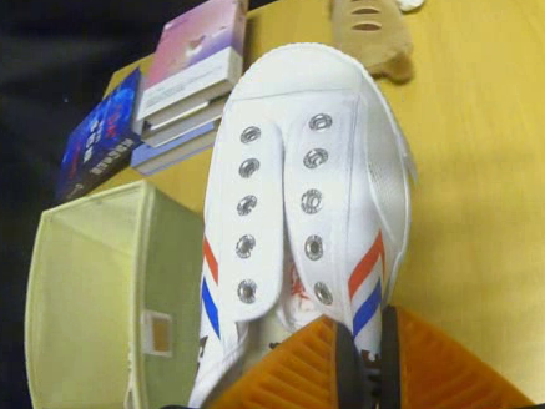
(1) Give me the depth of the white canvas shoe at [299, 207].
(a) 141 mm (b) 43 mm (c) 78 mm (d) 24 mm
Solution: (a)
(2) Quick one: depth of the spot at pixel [521, 39]?
(a) 1364 mm (b) 585 mm (c) 383 mm (d) 894 mm
Solution: (c)
(3) Tell me the distance from the camera to the brown plush toy at [372, 13].
(a) 449 mm (b) 829 mm
Solution: (a)
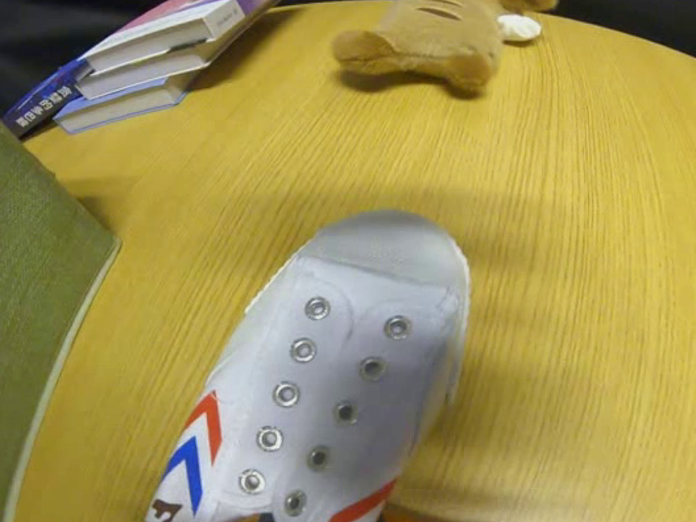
(4) Give me the depth of the brown plush toy at [442, 34].
(a) 139 mm (b) 285 mm (c) 67 mm (d) 587 mm
Solution: (b)
(5) Quick one: depth of the spot at pixel [334, 63]?
(a) 385 mm (b) 80 mm (c) 176 mm
Solution: (a)
(6) Tell me the distance from the camera to the spot at pixel [108, 343].
(a) 52 mm (b) 481 mm (c) 230 mm (d) 110 mm
Solution: (c)
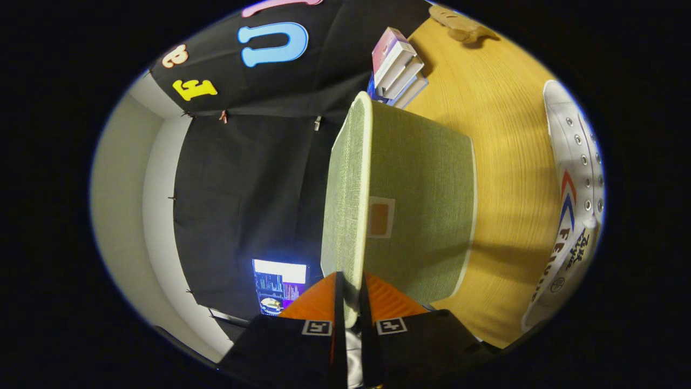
(7) Give me the depth of the lit screen at [279, 286].
(a) 915 mm (b) 366 mm (c) 578 mm
Solution: (a)
(8) Quick one: depth of the box at [421, 205]?
(a) 360 mm (b) 82 mm (c) 39 mm (d) 172 mm
Solution: (d)
(9) Tell me the distance from the camera to the spot at pixel [225, 133].
(a) 908 mm (b) 647 mm (c) 1275 mm
Solution: (a)
